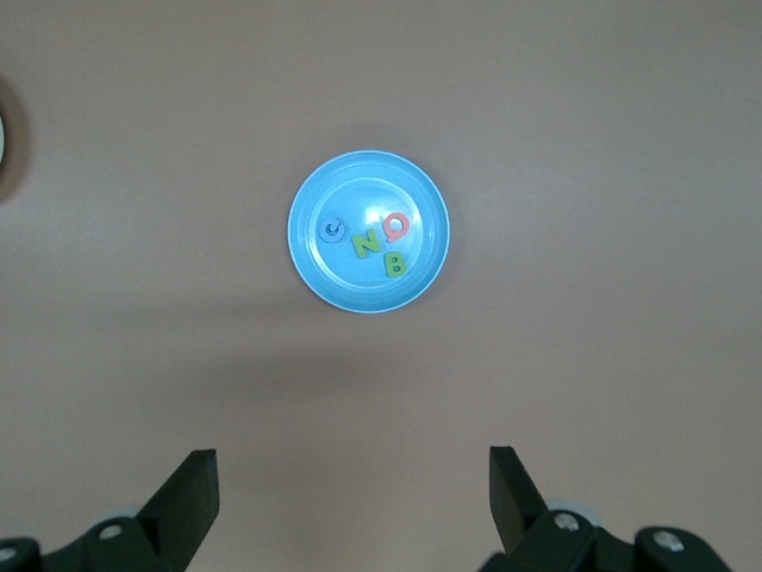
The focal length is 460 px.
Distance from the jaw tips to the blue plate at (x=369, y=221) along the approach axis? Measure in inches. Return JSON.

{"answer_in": 16.8}

